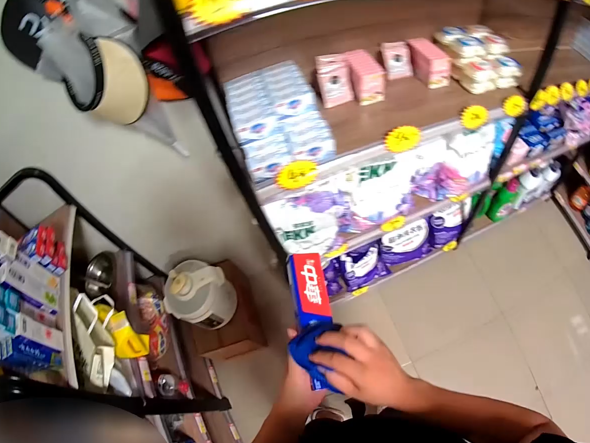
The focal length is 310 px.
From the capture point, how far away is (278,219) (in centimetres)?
90.3

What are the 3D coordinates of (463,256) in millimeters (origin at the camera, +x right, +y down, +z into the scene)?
(962, 207, 1569)

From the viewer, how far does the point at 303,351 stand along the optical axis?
0.390m

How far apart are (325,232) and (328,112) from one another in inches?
14.00

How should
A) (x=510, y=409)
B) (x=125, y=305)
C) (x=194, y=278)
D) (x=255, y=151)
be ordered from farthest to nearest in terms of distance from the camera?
(x=194, y=278), (x=125, y=305), (x=255, y=151), (x=510, y=409)

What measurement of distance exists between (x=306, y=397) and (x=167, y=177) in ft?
3.293

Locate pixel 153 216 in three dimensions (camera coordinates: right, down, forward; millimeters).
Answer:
(-617, -17, 1230)

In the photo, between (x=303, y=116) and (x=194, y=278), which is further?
(x=194, y=278)

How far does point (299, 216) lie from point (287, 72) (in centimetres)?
40.4

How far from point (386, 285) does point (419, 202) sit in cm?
68.8

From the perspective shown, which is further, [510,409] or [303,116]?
[303,116]

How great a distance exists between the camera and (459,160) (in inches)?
36.30

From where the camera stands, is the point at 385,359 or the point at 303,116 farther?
the point at 303,116

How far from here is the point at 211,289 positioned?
4.095ft

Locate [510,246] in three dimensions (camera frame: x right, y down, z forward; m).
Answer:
(1.335, 0.163, 1.571)

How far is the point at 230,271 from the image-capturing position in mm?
1519

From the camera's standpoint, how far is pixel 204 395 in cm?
140.0

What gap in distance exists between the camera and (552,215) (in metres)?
1.601

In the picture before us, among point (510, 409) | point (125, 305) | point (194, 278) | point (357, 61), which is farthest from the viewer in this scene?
point (194, 278)

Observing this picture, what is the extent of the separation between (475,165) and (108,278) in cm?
155.2

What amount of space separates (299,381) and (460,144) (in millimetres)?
864

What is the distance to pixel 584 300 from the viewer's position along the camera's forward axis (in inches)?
53.29

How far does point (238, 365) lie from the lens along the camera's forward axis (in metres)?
1.623
